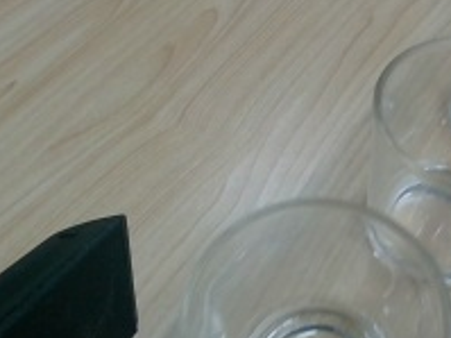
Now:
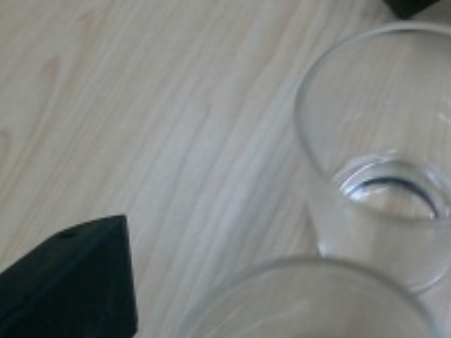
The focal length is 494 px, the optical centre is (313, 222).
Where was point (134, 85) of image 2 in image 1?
out of view
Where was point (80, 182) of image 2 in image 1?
[267, 49]
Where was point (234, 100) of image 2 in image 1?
[391, 17]
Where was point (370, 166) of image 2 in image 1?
out of view
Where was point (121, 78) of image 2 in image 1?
out of view
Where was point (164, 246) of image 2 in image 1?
[327, 98]
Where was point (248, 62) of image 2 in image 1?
out of view
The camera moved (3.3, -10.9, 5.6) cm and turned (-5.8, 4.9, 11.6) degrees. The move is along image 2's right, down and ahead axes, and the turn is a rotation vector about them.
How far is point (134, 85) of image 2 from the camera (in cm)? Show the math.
Match in image 1: out of view, so can't triangulate
Estimated depth ≈ 26.1 cm
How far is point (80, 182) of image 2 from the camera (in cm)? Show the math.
Match in image 1: (267, 49)
Lens distortion: small
Without the rotation = (267, 49) rotated by (5.8, -4.9, -11.6) degrees = (180, 6)
Disparity in y = 6 - 182 = -176 px
Pixels from centre = 6 - 222 = -216 px
Depth = (focal length × move down - pixels from centre × move ahead) / disparity = (494 × (-10.9) - (-216) × 5.6) / (-176) = (-5384.6 - (-1209.6)) / (-176) = -4175 / (-176) = 23.7 cm
